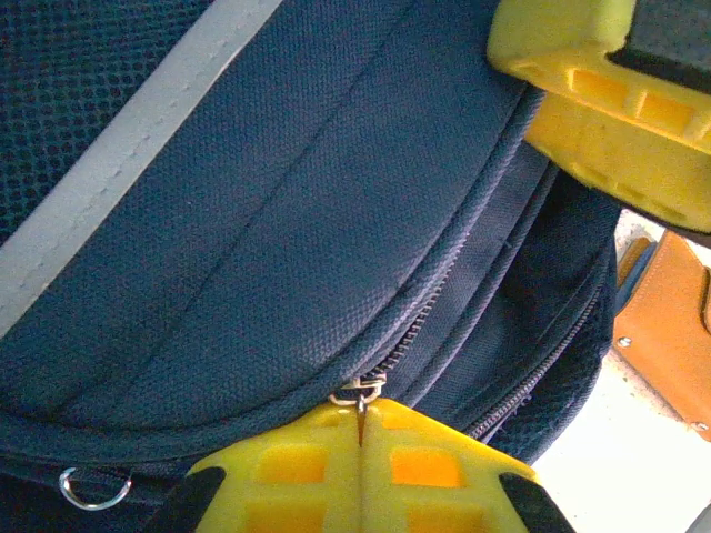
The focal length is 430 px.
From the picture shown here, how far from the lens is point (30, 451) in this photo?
7.7cm

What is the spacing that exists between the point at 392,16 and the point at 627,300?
0.698 ft

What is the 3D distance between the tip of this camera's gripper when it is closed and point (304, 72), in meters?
0.077

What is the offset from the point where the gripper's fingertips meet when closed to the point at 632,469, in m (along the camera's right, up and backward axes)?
(0.150, -0.077, -0.140)

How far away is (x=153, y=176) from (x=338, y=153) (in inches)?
1.50

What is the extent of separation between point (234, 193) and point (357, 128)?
3.0cm

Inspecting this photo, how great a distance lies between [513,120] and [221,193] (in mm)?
68

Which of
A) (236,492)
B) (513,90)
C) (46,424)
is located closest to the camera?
(236,492)

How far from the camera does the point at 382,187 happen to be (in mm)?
92

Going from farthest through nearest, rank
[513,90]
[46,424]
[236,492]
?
[513,90] → [46,424] → [236,492]

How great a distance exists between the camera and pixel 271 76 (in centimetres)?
9.3

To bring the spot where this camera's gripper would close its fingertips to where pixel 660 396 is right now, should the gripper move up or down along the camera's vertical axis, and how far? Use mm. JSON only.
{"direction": "down", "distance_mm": 41}

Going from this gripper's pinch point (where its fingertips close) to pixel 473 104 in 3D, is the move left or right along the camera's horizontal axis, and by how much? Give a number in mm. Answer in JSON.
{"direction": "right", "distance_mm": 26}

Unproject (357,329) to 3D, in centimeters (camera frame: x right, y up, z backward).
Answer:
(0.0, -1.2, -8.4)

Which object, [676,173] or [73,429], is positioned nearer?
[73,429]

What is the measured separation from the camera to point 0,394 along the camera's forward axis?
0.262ft

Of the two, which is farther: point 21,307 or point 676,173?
point 676,173

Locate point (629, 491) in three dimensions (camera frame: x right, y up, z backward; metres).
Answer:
(0.148, -0.122, -0.231)

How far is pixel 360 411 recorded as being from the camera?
0.083 metres

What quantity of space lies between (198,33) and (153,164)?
30 millimetres

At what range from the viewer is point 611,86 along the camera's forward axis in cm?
7.5

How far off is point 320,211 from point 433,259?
0.026m

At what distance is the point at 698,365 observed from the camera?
24.3cm

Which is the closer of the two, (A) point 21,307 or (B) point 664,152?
(A) point 21,307

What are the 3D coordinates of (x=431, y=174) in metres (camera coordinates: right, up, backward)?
(0.016, 0.020, -0.094)

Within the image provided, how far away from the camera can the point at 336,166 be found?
0.092m

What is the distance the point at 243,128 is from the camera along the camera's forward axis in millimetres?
90
